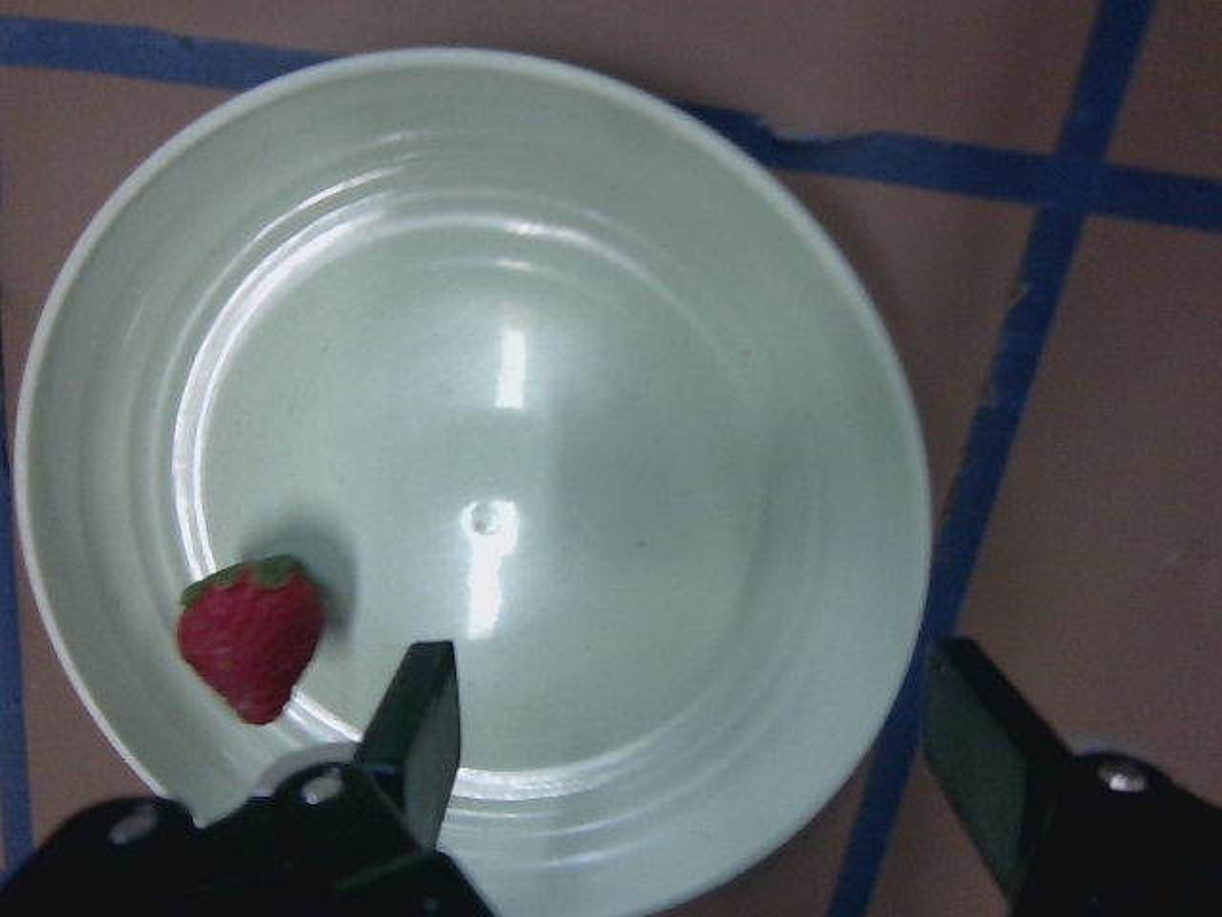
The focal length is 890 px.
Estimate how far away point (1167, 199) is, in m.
0.177
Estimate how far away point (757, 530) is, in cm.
19.9
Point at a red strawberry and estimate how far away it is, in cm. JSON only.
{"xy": [252, 616], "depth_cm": 20.1}
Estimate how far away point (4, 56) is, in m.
0.194
